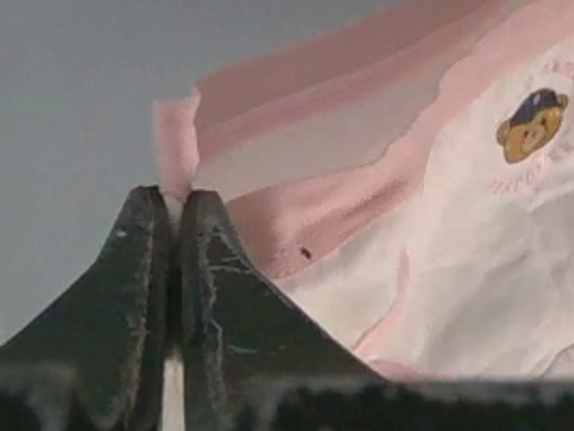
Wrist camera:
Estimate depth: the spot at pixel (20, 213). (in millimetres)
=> That's 194 mm.
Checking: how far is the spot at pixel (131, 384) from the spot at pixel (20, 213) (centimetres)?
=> I'd say 12.8 cm.
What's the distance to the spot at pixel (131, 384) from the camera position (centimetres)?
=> It's roughly 7.6 cm from the lens.
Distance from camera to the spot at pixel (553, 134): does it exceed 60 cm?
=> No.
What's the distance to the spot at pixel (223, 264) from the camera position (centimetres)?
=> It's 11.0 cm away.
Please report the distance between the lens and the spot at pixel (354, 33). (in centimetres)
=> I'd estimate 19.7 cm.
